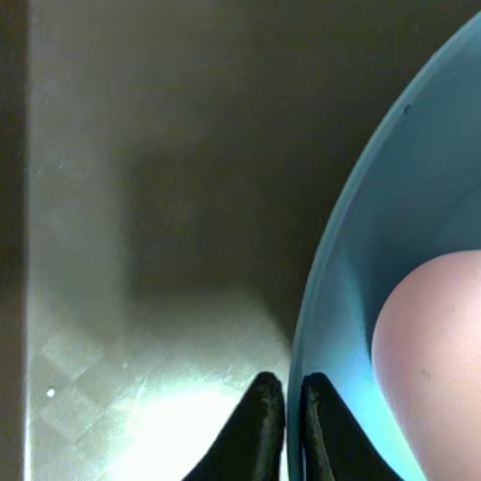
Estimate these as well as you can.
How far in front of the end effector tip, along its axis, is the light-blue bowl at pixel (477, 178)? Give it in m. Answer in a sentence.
In the gripper's forward direction, the gap from the tips to the light-blue bowl at pixel (477, 178) measures 0.04 meters.
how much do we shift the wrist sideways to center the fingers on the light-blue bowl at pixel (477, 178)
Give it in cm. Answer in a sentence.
The lateral move that lines the hand up with the light-blue bowl at pixel (477, 178) is 5 centimeters right.
